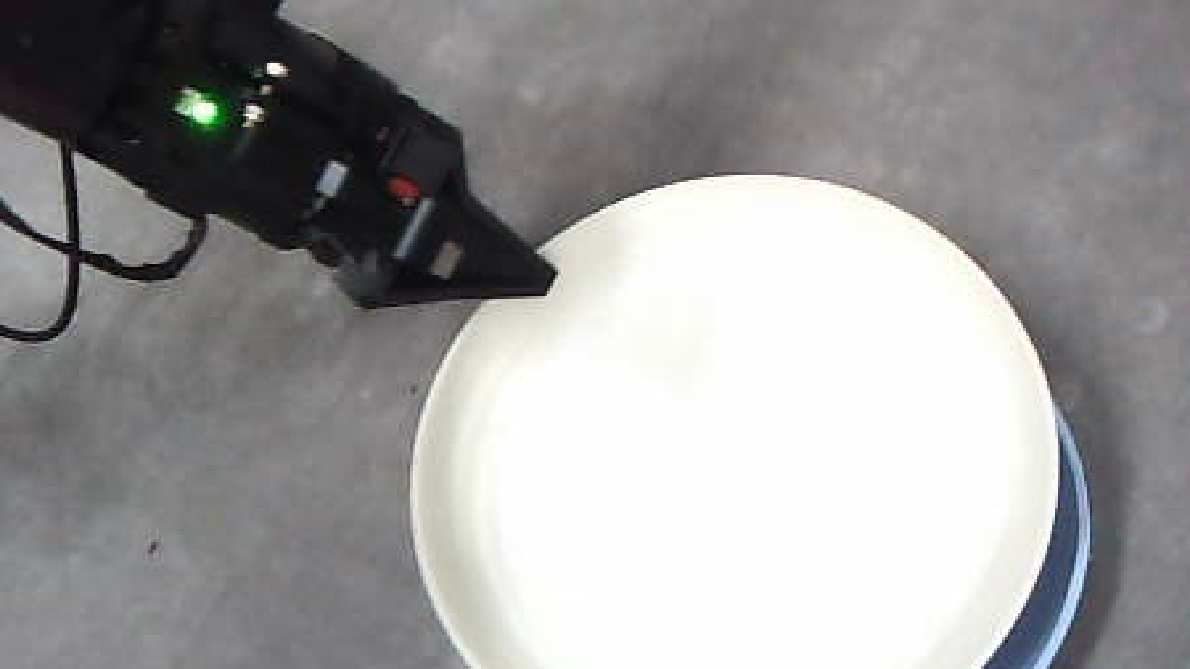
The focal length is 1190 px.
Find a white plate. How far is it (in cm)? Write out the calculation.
Position in the image: (736, 477)
Opposite edges: (413, 481), (1056, 481)
Span in the image = 1056 - 413 = 643 px
Real span ≈ 20.6 cm
Distance = focal length * real span / span in the image = 1190 * 20.6 / 643 = 38.1 cm
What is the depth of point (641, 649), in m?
0.386
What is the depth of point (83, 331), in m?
0.553
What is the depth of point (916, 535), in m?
0.379
